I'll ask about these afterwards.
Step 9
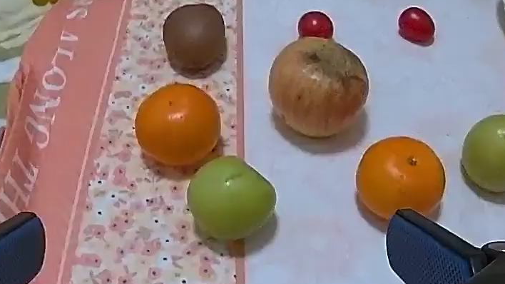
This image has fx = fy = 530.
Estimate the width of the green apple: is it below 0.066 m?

yes

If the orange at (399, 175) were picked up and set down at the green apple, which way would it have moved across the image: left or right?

left

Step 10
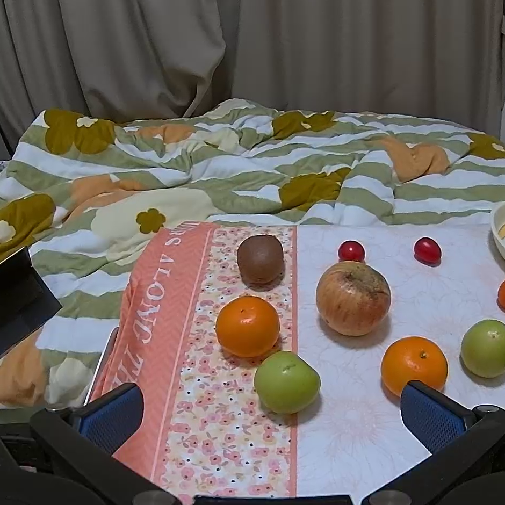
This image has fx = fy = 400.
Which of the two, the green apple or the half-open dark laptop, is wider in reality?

the half-open dark laptop

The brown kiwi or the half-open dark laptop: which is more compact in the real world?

the brown kiwi

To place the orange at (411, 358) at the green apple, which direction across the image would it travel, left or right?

left

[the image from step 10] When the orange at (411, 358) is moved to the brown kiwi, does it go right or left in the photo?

left

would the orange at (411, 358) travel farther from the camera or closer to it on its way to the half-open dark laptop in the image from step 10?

farther

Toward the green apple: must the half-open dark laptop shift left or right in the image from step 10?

right

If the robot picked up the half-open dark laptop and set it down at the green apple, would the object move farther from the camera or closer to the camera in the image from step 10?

closer

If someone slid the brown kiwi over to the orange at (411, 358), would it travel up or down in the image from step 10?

down

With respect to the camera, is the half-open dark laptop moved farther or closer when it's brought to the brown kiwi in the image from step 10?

closer

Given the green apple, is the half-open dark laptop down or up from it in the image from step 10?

up

